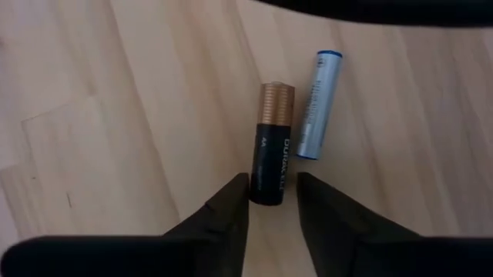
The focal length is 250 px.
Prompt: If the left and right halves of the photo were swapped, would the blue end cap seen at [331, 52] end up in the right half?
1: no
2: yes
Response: 1

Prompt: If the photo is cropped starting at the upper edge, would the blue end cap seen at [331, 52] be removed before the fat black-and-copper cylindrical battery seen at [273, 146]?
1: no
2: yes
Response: 2

